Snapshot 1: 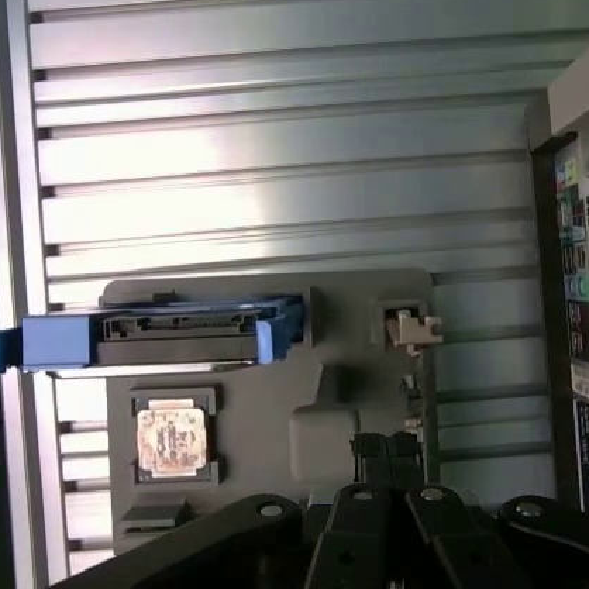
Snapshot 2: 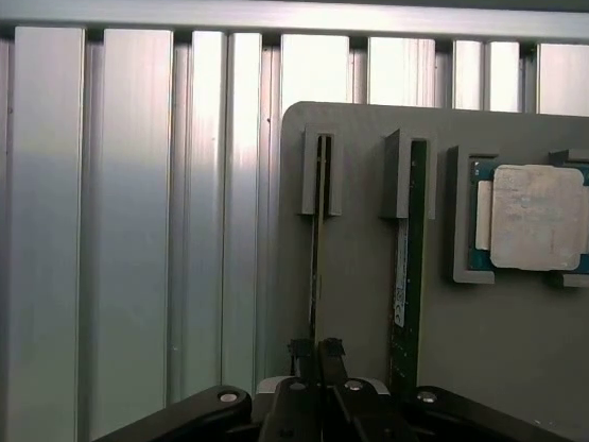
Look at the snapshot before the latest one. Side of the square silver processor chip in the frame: left.
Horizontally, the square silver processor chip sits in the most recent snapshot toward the right.
